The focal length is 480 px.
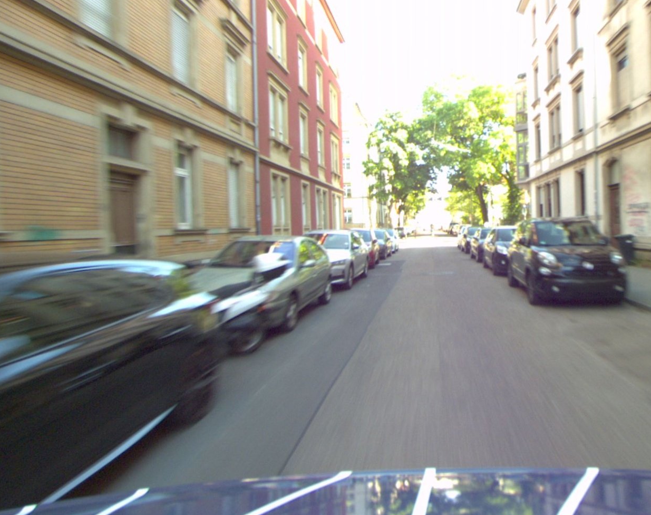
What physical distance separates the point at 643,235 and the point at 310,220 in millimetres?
15527

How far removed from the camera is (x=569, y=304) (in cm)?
746

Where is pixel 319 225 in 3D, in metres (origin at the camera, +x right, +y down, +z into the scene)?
(-0.05, -1.81, 26.88)

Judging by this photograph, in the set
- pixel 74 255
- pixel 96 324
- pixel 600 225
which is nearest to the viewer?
pixel 96 324

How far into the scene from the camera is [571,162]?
59.1 feet

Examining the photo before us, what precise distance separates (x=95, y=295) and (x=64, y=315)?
0.75 feet

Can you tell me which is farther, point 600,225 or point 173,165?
point 600,225

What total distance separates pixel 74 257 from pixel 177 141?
414 cm

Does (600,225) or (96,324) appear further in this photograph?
(600,225)

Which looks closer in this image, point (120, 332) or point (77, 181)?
point (120, 332)

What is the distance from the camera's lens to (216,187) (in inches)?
561

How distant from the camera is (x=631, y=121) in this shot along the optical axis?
12.5 metres

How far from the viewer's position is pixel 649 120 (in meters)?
11.4

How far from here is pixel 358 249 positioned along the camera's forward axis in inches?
517

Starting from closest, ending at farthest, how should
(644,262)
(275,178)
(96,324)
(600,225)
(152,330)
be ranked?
(96,324), (152,330), (644,262), (600,225), (275,178)

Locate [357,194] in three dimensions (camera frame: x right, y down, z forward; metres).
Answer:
(4.38, -7.60, 58.24)

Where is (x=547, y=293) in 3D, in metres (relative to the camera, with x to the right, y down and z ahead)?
(3.83, 0.63, 7.68)

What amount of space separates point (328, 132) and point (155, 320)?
1012 inches

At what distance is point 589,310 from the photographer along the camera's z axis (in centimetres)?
821

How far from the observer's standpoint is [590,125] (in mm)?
16112

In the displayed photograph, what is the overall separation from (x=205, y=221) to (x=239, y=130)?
3.83m

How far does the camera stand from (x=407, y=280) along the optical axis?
46.3 ft

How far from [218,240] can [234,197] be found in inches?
83.4
